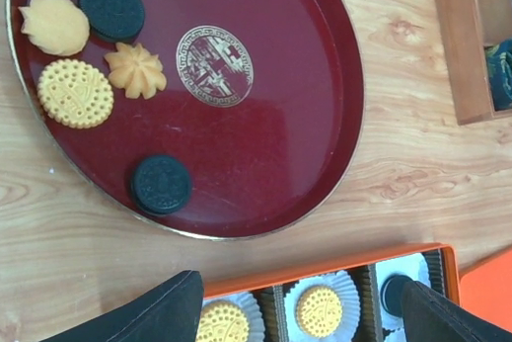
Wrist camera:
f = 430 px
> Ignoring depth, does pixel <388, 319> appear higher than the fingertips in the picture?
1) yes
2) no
2
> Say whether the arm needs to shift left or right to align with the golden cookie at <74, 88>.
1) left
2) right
1
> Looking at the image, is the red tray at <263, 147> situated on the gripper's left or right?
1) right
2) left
2
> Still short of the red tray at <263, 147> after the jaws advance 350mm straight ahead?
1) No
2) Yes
1
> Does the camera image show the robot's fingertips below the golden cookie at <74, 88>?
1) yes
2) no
1
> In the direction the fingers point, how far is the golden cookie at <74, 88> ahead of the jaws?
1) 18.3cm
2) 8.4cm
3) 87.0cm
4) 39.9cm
1
